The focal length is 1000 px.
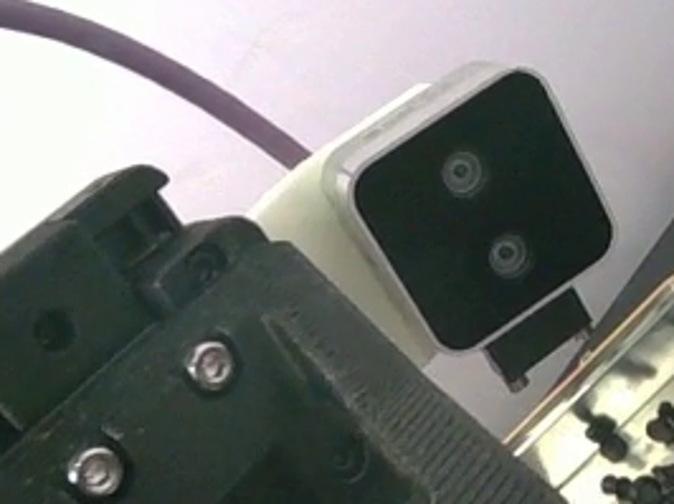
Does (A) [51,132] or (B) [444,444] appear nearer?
(B) [444,444]

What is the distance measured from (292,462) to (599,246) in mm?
79

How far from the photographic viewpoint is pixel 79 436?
133 millimetres

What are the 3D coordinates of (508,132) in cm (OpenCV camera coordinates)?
(3.1, -2.1, 17.8)

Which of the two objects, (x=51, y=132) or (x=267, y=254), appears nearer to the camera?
(x=267, y=254)

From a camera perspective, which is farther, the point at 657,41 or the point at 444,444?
the point at 657,41

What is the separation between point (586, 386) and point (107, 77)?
0.341m

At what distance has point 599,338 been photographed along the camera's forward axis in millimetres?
656

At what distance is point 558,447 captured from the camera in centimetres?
57.3

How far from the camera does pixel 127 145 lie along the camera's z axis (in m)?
0.637

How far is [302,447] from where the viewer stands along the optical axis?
0.463 feet

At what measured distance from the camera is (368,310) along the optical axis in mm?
182

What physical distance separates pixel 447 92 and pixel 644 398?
16.70 inches

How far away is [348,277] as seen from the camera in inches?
7.08

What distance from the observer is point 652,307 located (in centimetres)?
53.7

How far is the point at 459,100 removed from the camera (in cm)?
17.5

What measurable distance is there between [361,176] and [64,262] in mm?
52

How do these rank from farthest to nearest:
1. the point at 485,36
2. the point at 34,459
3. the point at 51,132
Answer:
1. the point at 485,36
2. the point at 51,132
3. the point at 34,459

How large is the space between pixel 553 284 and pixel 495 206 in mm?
20

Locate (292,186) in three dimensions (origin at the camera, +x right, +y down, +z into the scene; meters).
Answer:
(-0.008, -0.012, 0.188)

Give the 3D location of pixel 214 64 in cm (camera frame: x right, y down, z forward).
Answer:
(-7.4, -11.4, 64.0)

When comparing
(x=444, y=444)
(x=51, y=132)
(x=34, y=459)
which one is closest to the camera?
(x=444, y=444)

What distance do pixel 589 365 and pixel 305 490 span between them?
433 millimetres
